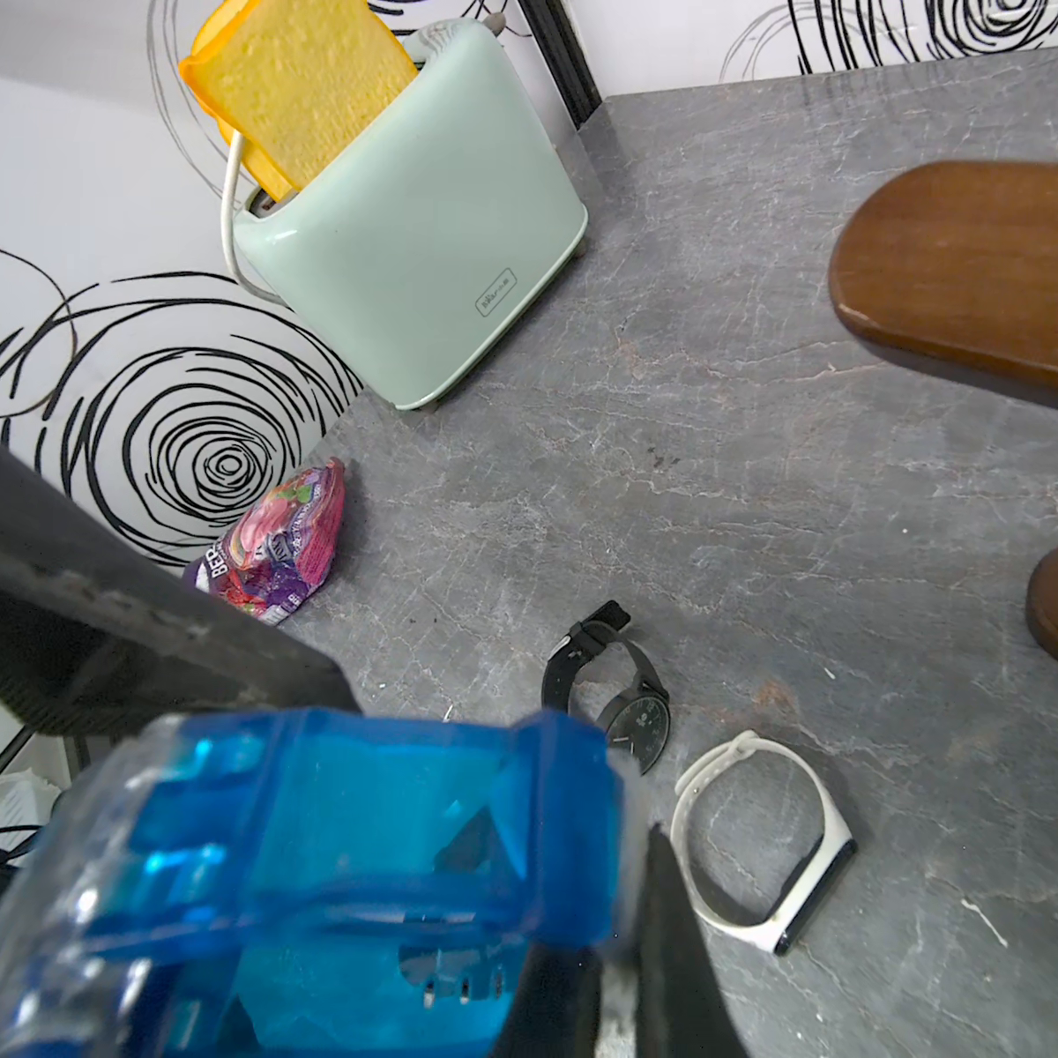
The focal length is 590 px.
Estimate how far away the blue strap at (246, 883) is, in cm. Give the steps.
True size: about 6.4 cm
Endpoints: (14, 883), (625, 883)
Size in pixels = 625 - 14 = 611 px
Distance = focal length * true size / size in pixels = 590 * 6.4 / 611 = 6.2 cm
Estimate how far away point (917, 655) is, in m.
0.243
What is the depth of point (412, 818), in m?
0.066
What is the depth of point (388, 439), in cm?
50.0
